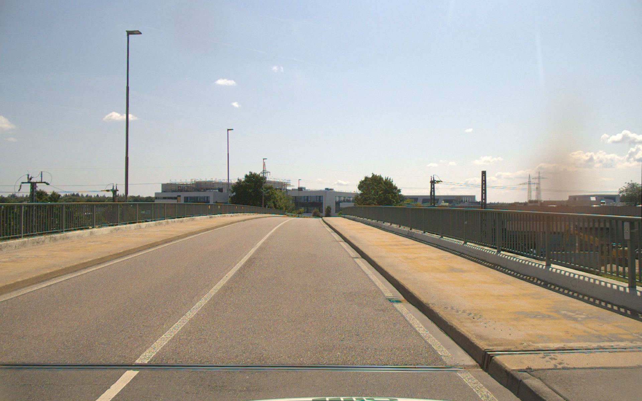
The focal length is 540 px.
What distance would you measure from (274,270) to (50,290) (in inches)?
173

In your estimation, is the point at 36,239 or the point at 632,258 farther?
the point at 36,239

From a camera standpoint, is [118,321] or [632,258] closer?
[118,321]

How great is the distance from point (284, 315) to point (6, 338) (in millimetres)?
3214

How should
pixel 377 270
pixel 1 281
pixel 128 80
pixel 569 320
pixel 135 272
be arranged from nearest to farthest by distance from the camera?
pixel 569 320 → pixel 1 281 → pixel 135 272 → pixel 377 270 → pixel 128 80

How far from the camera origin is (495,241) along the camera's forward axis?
12.6m

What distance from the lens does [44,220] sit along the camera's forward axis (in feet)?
51.4

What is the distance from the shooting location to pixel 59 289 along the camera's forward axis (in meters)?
8.90

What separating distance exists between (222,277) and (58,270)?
317 cm

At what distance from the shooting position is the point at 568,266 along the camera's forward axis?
30.2 ft

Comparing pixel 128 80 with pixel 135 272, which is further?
pixel 128 80

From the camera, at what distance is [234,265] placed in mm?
12389

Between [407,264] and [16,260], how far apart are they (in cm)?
841

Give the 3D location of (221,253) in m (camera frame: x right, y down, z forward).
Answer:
(-2.90, 1.50, 14.99)

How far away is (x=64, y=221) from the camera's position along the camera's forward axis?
55.4 feet

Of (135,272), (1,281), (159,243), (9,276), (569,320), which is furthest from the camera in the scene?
(159,243)

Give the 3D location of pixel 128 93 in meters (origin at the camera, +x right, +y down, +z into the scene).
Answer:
(-8.79, -4.39, 23.95)

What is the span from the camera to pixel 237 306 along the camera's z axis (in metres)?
7.84

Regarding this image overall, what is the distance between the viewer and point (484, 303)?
24.6 ft

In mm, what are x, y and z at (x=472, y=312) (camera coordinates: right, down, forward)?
(1843, 1375, 6774)

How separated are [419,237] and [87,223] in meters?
11.7

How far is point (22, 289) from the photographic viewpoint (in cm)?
892

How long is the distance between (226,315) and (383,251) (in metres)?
8.26
